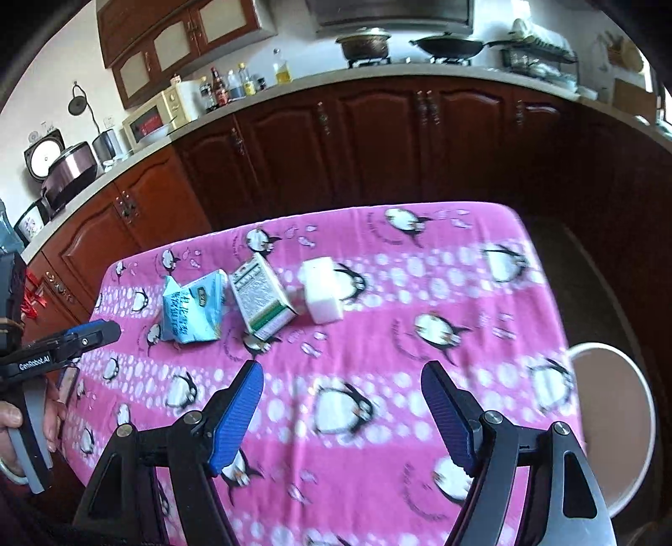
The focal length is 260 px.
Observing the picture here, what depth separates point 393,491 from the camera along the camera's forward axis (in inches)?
5.91

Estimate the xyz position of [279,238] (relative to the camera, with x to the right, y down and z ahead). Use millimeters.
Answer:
(-77, -79, 332)

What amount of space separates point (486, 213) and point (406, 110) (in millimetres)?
833

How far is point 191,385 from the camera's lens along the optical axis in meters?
0.251

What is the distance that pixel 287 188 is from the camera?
114.2cm

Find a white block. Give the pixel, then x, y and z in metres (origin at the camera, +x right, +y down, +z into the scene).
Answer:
(321, 294), at (-0.015, -0.004, 0.247)

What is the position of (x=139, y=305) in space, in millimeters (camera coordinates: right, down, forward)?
(-369, 13, 379)

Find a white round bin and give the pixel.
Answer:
(609, 420)

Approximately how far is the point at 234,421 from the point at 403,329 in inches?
7.74

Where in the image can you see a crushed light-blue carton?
[191, 311]

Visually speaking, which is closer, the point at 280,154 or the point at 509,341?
the point at 509,341

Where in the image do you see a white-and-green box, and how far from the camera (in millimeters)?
(263,298), 272 millimeters

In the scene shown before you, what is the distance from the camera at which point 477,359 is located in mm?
204

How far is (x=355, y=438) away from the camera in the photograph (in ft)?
0.611

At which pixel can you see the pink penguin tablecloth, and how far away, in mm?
(378, 420), 193 mm

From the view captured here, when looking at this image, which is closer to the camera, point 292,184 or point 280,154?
point 280,154

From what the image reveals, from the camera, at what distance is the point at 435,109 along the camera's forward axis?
781 mm

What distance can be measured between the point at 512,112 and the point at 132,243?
1688mm

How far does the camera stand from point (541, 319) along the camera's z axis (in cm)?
20.2

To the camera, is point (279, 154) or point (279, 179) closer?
point (279, 154)

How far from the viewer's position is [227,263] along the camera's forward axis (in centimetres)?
35.3

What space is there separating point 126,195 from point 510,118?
1.641m
